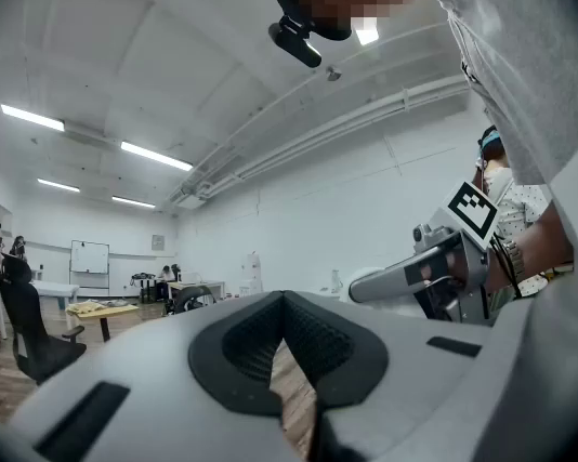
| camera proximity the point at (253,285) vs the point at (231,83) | The point at (231,83). |
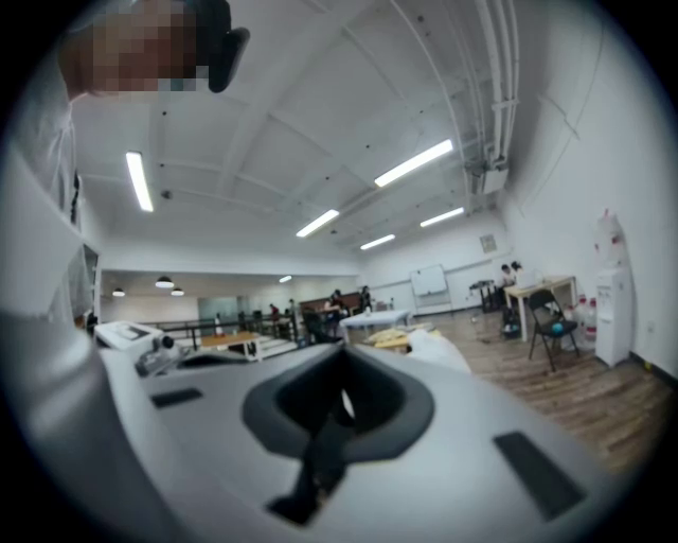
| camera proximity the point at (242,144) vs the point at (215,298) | The point at (242,144). |
